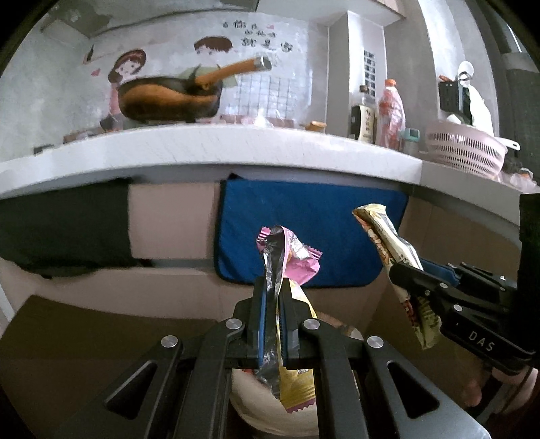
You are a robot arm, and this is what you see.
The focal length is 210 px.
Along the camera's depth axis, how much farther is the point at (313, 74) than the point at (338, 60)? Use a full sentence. The range offset of the point at (313, 74) beyond the point at (338, 60) is 0.096m.
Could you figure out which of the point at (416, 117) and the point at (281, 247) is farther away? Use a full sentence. Between the point at (416, 117) and the point at (281, 247), the object deeper in the scene is the point at (416, 117).
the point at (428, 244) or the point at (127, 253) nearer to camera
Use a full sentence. Comparing how far the point at (428, 244) and the point at (127, 253) are from the camera, the nearer is the point at (127, 253).
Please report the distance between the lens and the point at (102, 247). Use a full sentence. Looking through the camera, the point at (102, 247) is about 0.269m away.
